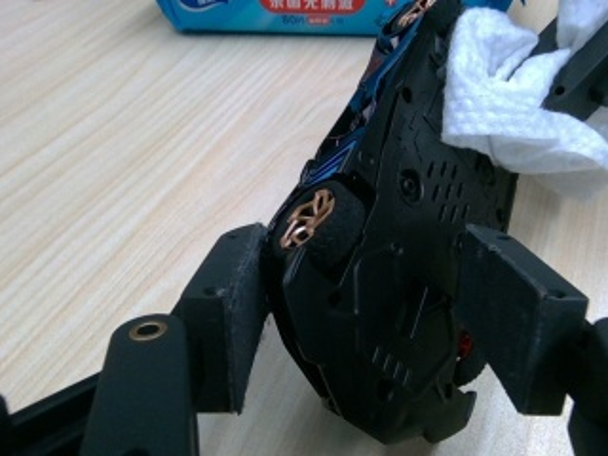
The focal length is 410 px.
Operator: What's the z-distance of pixel 130,126 from the camera?
Robot: Close to 0.213 m.
Operator: Does pixel 299,261 appear closer to the camera than pixel 517,38 in this picture? Answer yes or no.
Robot: Yes.
Operator: How much extra depth does pixel 451,27 have over pixel 379,299?
Robot: Just about 0.038 m.
Operator: Is pixel 306,257 nearer to the camera than pixel 544,105, or the other way round?
Robot: Pixel 306,257, I think.
Operator: If you measured straight from pixel 306,257 to pixel 130,126 with a ruler, what would you get?
Robot: roughly 0.170 m
Operator: How far are pixel 379,299 and pixel 544,105 from each other?
Robot: My estimate is 0.087 m.
